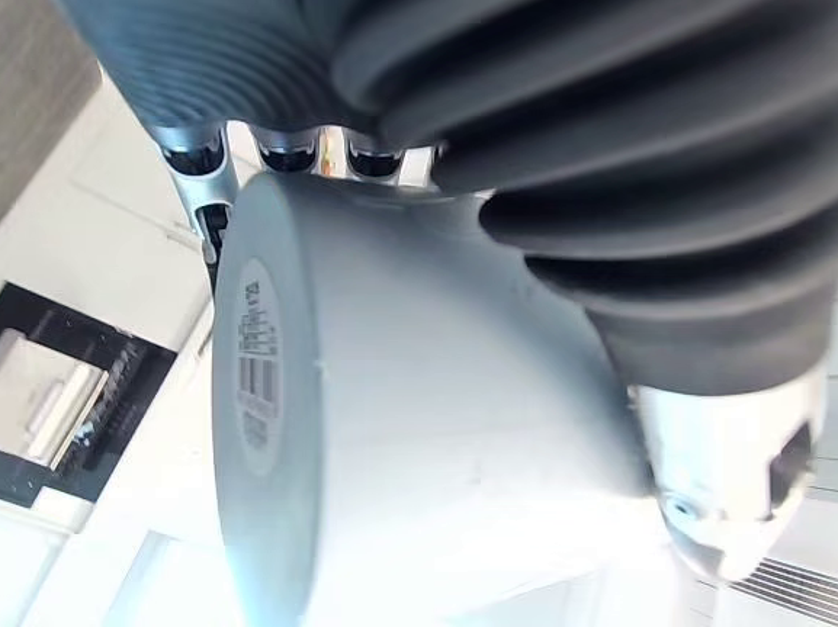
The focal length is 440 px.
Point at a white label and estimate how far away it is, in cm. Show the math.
Location: (260, 388)
Edge pixels: (259, 261), (259, 475)
Size in pixels = 475 - 261 = 214 px
Physical size: about 4.2 cm
Depth = focal length * physical size / size in pixels = 440 * 4.2 / 214 = 8.6 cm
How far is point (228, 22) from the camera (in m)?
0.060
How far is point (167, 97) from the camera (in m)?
0.077
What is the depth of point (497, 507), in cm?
7.1
